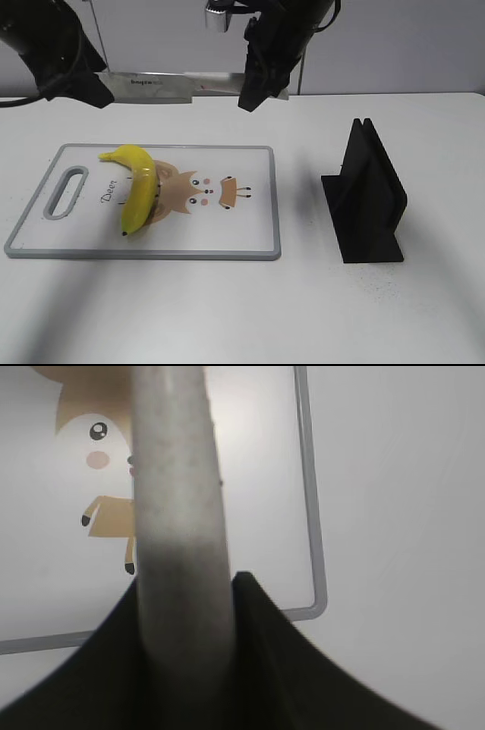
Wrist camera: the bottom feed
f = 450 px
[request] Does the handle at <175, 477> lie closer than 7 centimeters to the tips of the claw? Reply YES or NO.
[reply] YES
